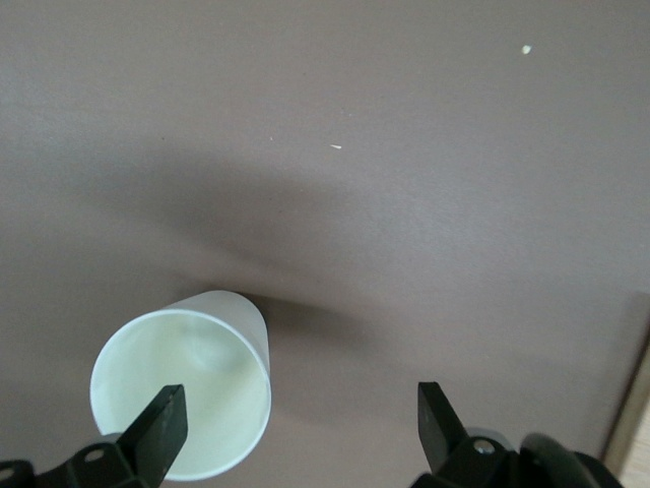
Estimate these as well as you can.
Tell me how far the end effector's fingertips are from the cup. Measured at the fingertips, my distance to the cup is 103mm.
